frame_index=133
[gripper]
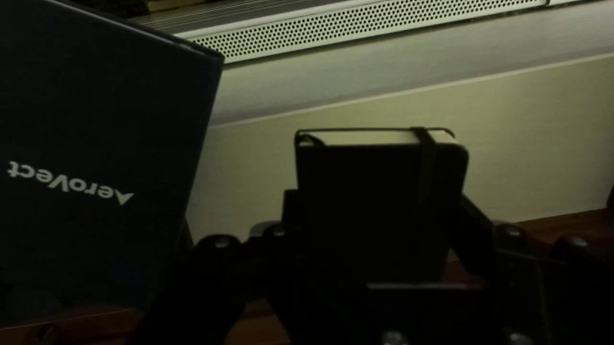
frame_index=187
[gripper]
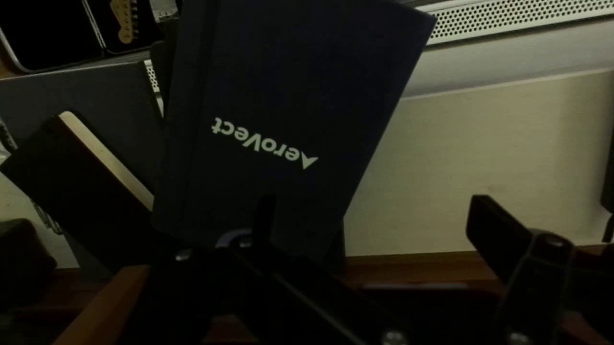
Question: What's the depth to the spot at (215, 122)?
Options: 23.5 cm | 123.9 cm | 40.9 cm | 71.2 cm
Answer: 23.5 cm

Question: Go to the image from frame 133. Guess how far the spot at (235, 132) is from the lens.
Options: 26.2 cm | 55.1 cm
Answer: 26.2 cm

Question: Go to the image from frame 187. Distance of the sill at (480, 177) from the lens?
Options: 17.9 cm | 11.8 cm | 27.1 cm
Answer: 27.1 cm

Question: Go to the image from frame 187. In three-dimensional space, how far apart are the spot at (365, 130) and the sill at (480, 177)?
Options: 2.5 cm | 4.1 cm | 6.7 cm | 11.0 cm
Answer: 11.0 cm

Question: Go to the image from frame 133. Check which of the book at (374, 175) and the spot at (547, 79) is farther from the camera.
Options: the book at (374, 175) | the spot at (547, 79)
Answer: the spot at (547, 79)

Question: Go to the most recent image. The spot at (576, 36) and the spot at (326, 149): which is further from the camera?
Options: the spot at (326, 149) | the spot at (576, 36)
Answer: the spot at (576, 36)

